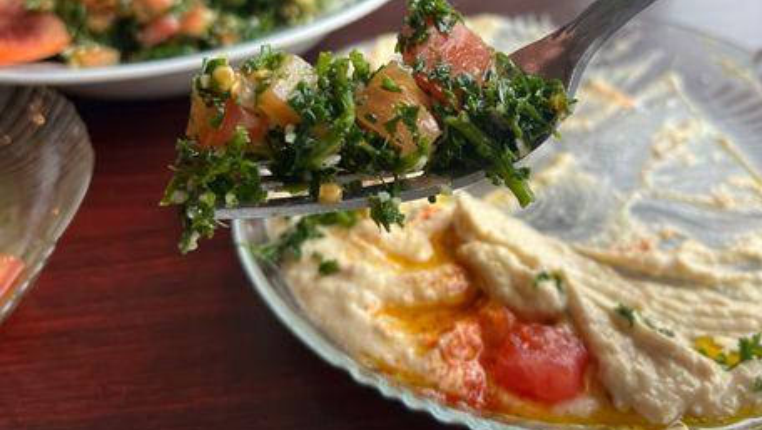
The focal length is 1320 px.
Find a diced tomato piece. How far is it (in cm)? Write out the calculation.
Position in the image: (540, 362)
Opposite edges: (487, 353), (585, 370)
Apparent span = sqrt((585 - 487)^2 + (370 - 353)^2) = 99 px
Real span ≈ 2.6 cm
Depth = focal length * real span / apparent span = 1320 * 2.6 / 99 = 34.7 cm
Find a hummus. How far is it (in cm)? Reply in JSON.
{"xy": [595, 281], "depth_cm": 37.8}
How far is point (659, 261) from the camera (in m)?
0.389
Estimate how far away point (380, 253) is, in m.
0.384
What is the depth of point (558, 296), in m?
0.364
